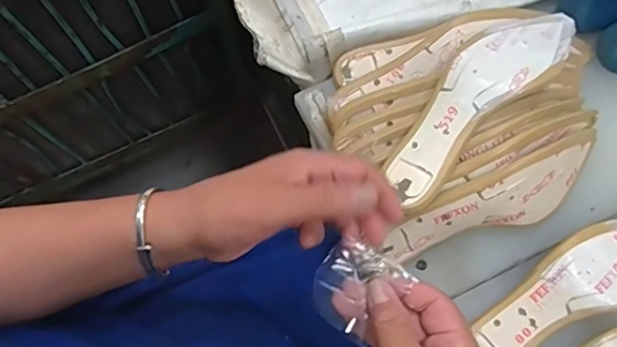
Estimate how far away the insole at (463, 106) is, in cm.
44.9
